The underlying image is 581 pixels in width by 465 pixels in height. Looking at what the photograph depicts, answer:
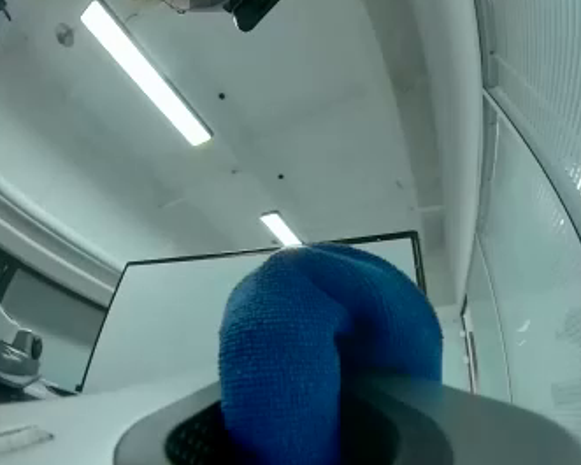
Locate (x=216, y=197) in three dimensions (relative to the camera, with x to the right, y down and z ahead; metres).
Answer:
(-0.807, -0.382, 2.825)

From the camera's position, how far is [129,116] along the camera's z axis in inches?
79.11

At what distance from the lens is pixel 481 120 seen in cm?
93.2

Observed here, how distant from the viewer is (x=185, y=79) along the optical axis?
6.011 ft

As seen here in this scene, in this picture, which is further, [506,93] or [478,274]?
[478,274]

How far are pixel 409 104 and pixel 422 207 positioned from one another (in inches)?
50.65

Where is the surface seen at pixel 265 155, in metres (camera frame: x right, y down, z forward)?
(-0.234, -0.731, 2.439)

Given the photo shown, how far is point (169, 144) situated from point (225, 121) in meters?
0.58

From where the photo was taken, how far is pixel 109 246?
229.9 cm

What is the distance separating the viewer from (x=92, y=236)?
6.965 ft

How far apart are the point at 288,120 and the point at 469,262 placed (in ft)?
6.03

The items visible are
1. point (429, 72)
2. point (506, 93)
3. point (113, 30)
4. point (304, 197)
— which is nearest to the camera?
point (506, 93)

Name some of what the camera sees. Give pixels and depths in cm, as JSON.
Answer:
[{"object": "whiteboard", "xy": [164, 323], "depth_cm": 83.9}, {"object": "blue cloth", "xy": [308, 400], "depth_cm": 7.1}]

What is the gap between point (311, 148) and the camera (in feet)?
7.64

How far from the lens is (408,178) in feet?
8.04

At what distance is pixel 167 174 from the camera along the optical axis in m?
2.58

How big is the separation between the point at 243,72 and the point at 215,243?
2285 millimetres

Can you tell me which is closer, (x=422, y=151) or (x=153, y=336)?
(x=153, y=336)
